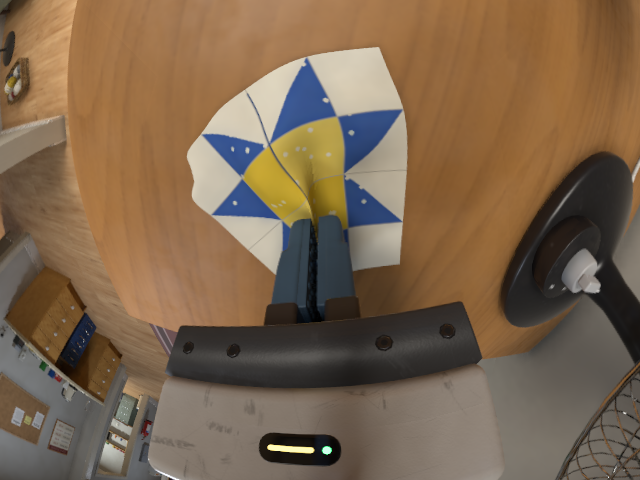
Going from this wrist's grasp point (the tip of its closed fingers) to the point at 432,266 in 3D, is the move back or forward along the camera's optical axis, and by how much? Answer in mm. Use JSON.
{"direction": "forward", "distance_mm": 23}

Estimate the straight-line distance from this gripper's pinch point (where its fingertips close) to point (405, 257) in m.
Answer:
0.06

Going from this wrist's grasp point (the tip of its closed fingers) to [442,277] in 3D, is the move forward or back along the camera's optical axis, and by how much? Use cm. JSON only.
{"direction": "forward", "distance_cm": 3.0}

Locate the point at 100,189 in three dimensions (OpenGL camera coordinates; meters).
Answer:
(-0.158, 0.036, -0.120)

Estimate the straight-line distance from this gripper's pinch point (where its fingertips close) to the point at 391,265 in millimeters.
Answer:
53

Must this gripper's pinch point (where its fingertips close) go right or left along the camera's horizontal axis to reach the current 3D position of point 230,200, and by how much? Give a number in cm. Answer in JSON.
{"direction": "left", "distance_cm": 5.0}

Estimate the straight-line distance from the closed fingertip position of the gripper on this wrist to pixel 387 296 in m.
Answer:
0.07

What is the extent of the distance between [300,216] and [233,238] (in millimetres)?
48

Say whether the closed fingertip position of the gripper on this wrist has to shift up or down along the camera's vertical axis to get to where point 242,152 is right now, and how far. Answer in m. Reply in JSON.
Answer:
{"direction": "up", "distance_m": 0.042}

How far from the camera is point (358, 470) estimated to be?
3.4 cm

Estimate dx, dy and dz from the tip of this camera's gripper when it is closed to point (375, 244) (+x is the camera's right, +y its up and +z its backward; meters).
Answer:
(0.032, 0.000, -0.011)

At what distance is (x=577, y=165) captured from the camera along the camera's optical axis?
9.7 centimetres

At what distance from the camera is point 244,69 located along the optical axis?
0.289 ft

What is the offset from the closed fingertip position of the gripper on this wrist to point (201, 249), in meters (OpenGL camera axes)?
(-0.081, -0.004, -0.018)

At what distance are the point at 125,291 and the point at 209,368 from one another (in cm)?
20.4

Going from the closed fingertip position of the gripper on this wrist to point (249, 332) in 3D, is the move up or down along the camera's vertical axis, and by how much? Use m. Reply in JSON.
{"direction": "down", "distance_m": 0.026}

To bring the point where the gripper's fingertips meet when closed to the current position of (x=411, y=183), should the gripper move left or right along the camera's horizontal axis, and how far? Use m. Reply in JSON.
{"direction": "right", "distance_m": 0.048}

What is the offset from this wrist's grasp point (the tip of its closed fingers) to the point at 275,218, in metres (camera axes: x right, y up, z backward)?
(-0.026, 0.014, -0.001)

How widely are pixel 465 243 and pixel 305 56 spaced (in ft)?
0.48

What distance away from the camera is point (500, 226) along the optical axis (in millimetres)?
134
